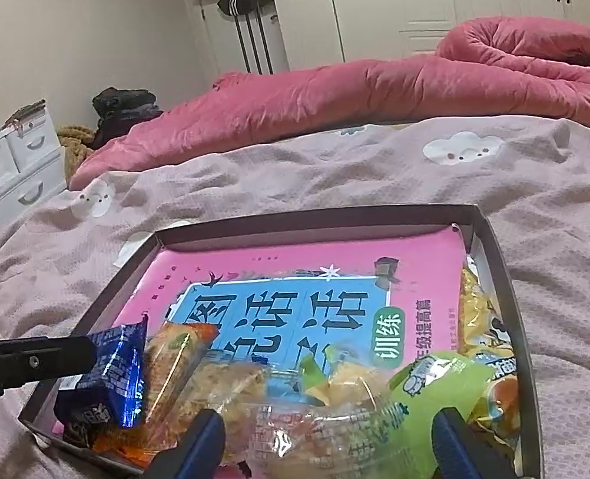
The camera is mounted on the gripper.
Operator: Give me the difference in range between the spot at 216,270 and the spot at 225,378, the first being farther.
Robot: 14.4 cm.
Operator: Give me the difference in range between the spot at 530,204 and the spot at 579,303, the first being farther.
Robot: 9.0 cm.
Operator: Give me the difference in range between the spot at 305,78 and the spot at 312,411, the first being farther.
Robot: 60.6 cm.
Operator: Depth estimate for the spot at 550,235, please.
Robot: 21.8 cm.
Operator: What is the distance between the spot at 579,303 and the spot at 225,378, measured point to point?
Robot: 21.4 cm.
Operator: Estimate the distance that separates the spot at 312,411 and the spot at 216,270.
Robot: 20.9 cm.
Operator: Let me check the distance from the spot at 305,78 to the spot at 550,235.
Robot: 63.6 cm.
